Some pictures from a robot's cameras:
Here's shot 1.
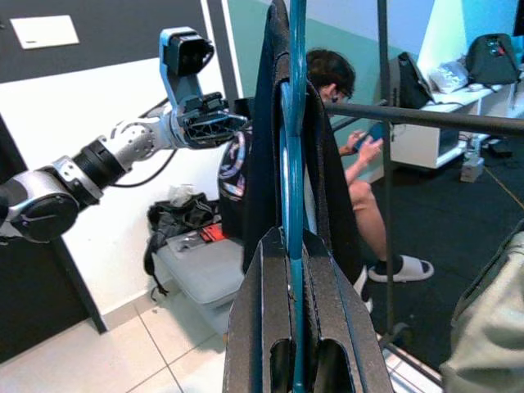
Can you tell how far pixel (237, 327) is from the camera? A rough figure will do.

roughly 3 inches

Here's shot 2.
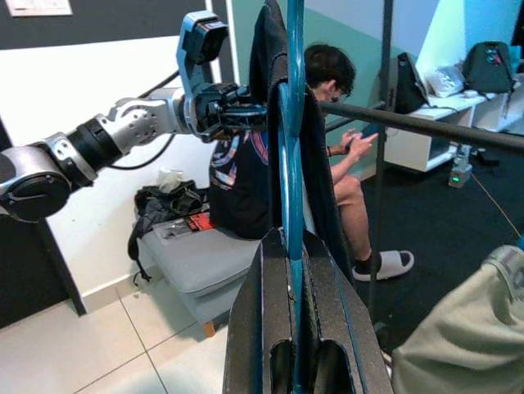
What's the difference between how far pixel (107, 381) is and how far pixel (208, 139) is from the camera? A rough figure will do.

roughly 25 inches

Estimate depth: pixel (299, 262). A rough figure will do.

roughly 3 inches

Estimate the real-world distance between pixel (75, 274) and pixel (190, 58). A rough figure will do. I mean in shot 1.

roughly 39 inches

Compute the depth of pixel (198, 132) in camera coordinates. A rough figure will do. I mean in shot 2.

roughly 15 inches

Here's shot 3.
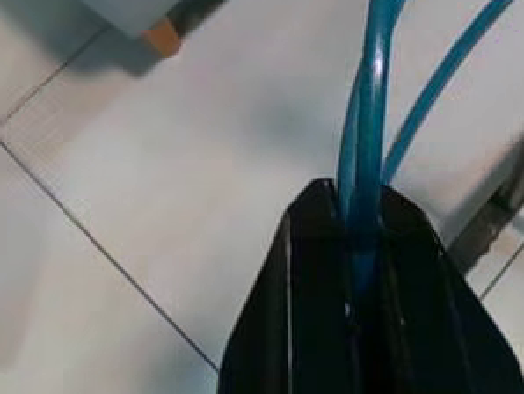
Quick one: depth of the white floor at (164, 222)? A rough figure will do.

roughly 32 inches

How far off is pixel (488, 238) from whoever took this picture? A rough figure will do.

roughly 26 inches

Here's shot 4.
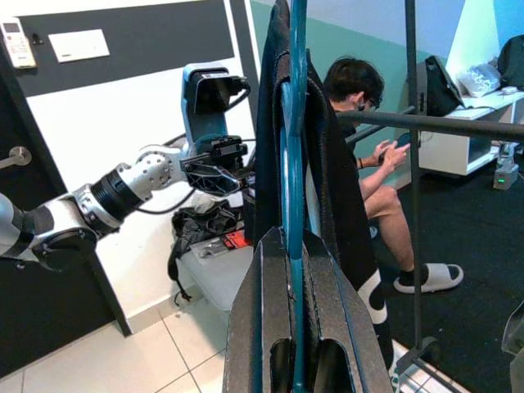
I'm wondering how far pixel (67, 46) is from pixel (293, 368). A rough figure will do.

roughly 46 inches

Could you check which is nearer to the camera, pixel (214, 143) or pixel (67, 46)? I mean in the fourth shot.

pixel (214, 143)

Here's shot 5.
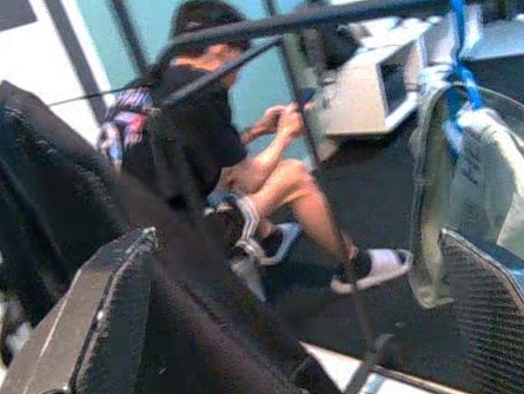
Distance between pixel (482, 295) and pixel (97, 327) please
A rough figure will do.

roughly 3 inches

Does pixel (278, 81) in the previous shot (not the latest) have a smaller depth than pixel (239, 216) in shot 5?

yes

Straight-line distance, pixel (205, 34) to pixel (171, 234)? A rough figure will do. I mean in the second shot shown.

roughly 35 inches

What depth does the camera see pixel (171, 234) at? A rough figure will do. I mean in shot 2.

roughly 44 inches

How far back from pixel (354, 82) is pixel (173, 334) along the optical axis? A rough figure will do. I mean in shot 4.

roughly 7 inches

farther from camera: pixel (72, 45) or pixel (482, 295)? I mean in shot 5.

pixel (72, 45)

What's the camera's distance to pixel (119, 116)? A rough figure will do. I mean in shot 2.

roughly 15 inches

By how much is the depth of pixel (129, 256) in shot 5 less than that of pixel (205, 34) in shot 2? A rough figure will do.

9 inches

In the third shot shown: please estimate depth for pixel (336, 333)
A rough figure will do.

roughly 3 inches

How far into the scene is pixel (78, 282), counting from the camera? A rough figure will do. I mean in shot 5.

roughly 3 inches

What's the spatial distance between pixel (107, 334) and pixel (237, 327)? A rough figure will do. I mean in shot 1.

roughly 54 inches

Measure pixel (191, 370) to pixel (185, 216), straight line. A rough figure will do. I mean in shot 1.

roughly 20 inches

